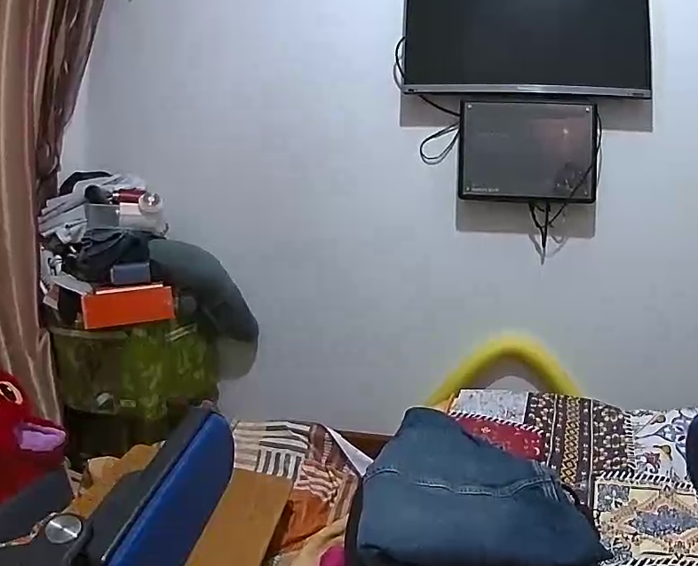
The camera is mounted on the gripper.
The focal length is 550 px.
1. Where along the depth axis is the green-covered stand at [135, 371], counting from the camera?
About 1.47 meters.
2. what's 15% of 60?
9
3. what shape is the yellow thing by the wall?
a curved arch
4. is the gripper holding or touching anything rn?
nothing that I can see
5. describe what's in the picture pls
A cluttered room with folded denim on a patterned bedspread, a wall-mounted TV with a dark panel under it, and a pile of items by a curtain on the left.
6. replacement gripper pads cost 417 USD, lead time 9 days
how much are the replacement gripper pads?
The replacement gripper pads cost 417 USD.
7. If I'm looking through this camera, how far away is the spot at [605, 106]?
About 1.38 meters.
